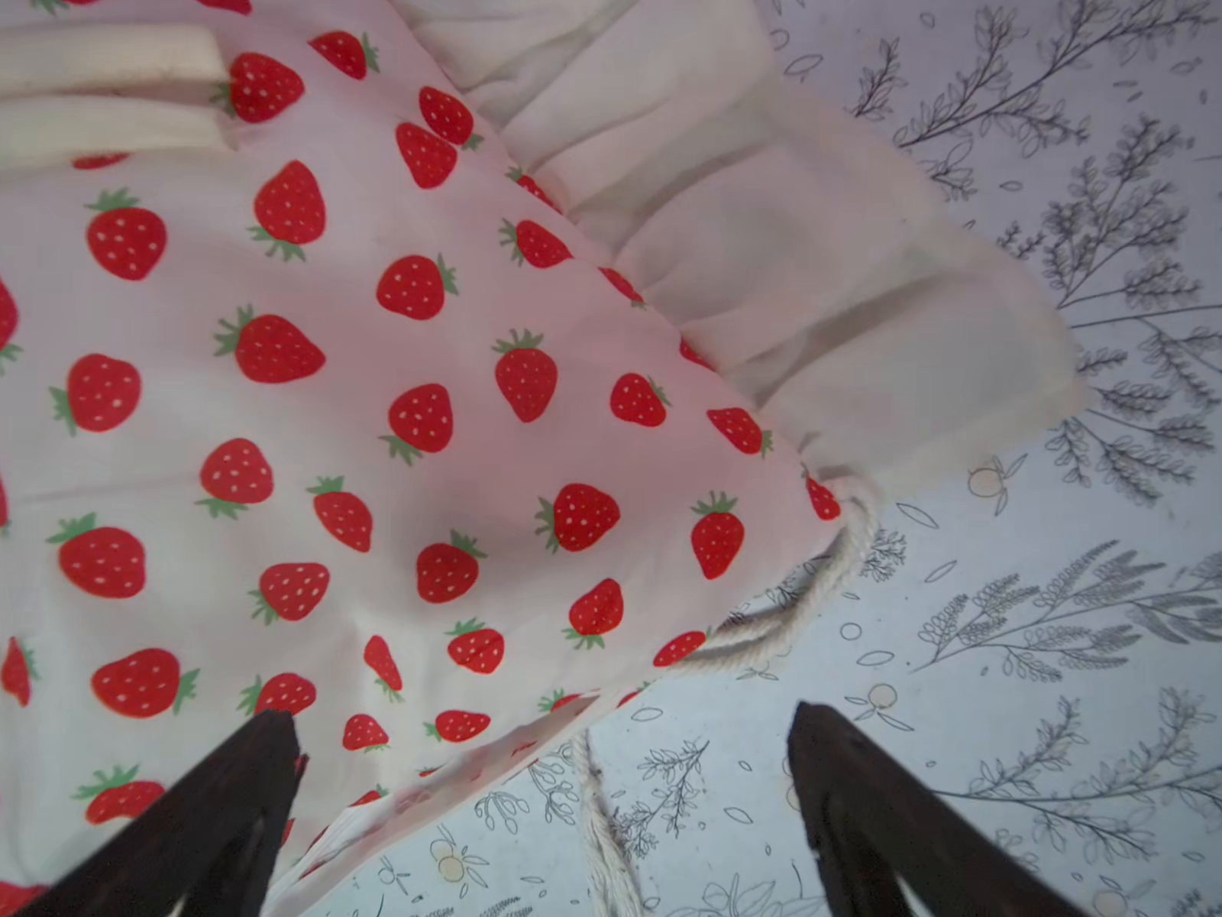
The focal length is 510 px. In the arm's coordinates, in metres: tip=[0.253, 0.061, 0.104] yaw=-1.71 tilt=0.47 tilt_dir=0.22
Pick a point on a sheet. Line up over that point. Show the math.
Sheet: pixel (1049, 636)
Spot straight below the gripper: (575, 646)
Offset right in the picture ~ 0.148 m
Offset up in the picture ~ -0.005 m
Picture right, in the arm's axes = (cos(yaw), sin(yaw)) = (cos(-1.71), sin(-1.71)) = (-0.139, -0.990)
Picture up, in the arm's axes = (-sin(yaw), cos(yaw)) = (0.990, -0.139)
Move = offset right * picture right + offset up * picture up = 0.148 * (-0.139, -0.990) + (-0.005) * (0.990, -0.139) = (-0.026, -0.146) m
Target = tip + move = (0.253, 0.061) + (-0.026, -0.146) = (0.227, -0.085) m
Distance to move = sqrt((-0.026)**2 + (-0.146)**2) = 0.148 m
Lined up to begin with (within 0.02 m)? 0.148 >= 0.02, so no
